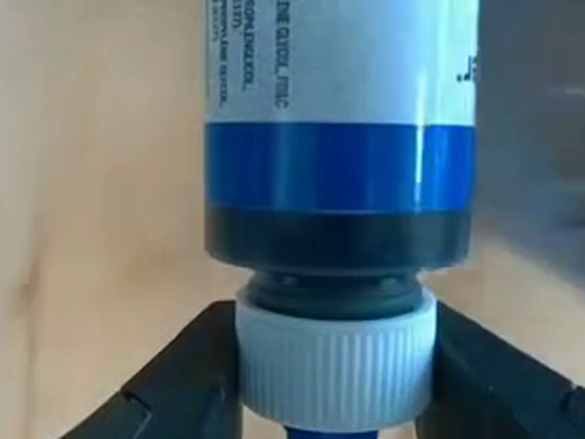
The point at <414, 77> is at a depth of 7.8 cm.
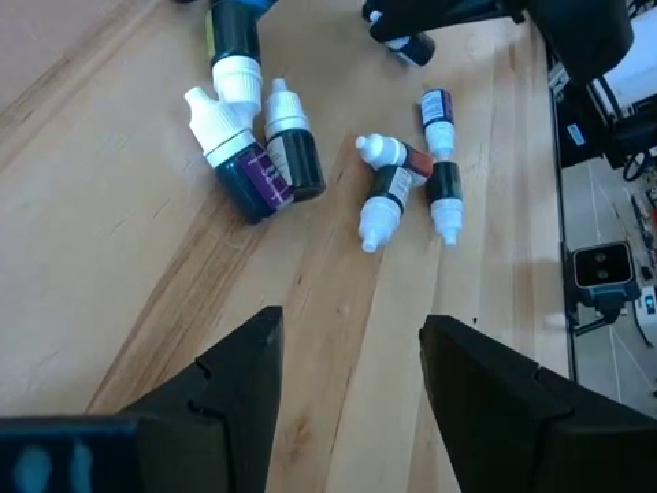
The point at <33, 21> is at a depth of 9.9 cm.
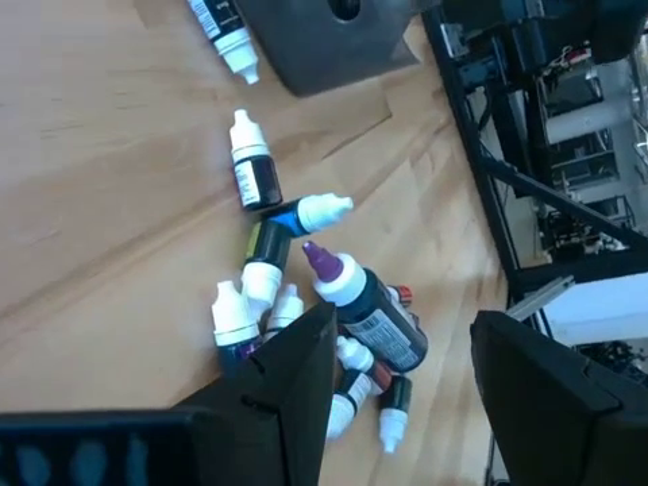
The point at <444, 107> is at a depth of 51.9 cm.
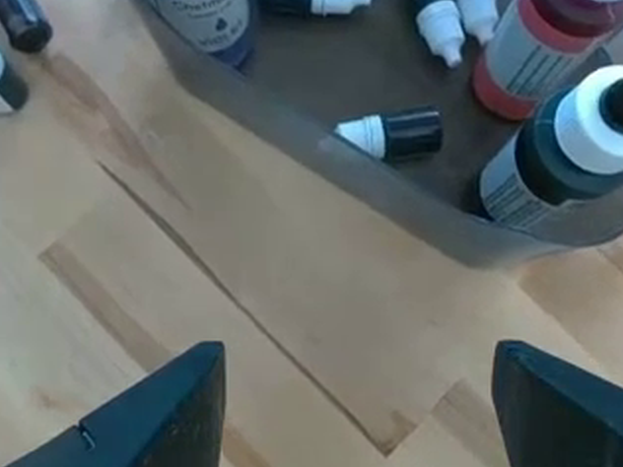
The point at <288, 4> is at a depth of 28.4 cm.
